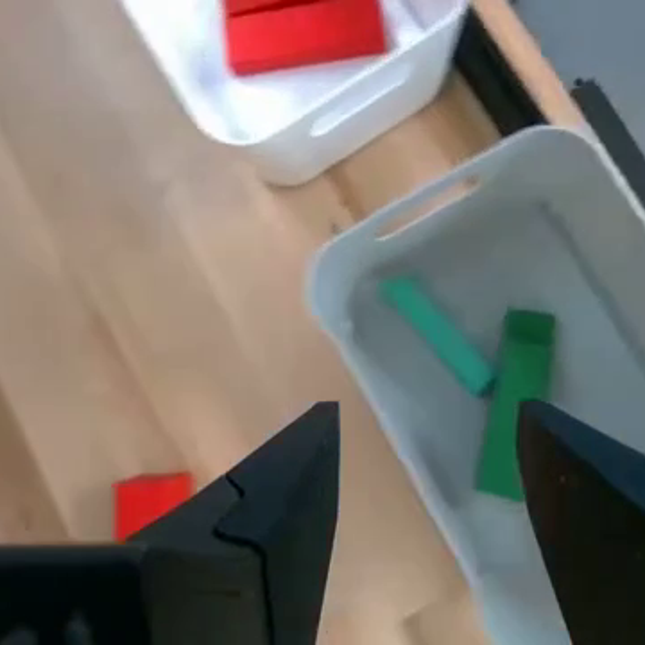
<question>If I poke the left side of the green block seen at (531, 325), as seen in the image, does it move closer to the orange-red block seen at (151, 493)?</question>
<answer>No</answer>
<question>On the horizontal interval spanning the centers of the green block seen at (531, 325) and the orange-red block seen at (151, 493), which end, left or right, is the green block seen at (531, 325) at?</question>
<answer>Right</answer>
